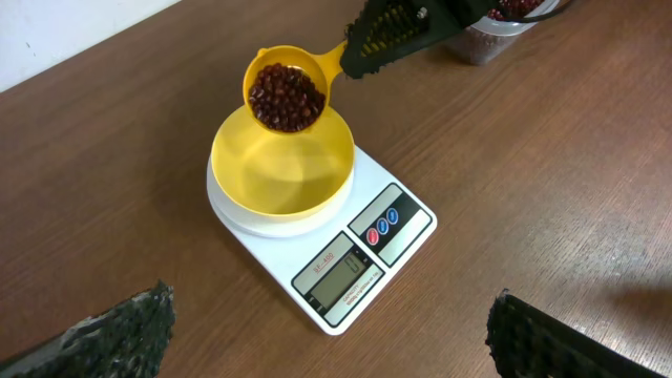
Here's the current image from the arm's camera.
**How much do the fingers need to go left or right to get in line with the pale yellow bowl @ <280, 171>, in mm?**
My estimate is 53 millimetres left.

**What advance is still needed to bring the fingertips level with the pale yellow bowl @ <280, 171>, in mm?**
Still 229 millimetres.

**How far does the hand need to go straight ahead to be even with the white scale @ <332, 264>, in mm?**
177 millimetres from the fingertips.

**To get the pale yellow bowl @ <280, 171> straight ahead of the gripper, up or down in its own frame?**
In the gripper's own frame, pointing straight at the pale yellow bowl @ <280, 171> requires the gripper to move down.

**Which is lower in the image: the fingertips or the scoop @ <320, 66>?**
The fingertips are lower in the image.

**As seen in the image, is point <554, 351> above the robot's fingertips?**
No.

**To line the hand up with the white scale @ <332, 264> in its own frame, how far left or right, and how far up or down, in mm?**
The in-plane displacement from the gripper axis to the white scale @ <332, 264> amounts to 3 millimetres left and 124 millimetres down.

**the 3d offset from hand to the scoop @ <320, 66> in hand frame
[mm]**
Head 11 millimetres left, 44 millimetres up and 186 millimetres forward.

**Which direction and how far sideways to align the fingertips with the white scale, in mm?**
It comes to 3 millimetres left.

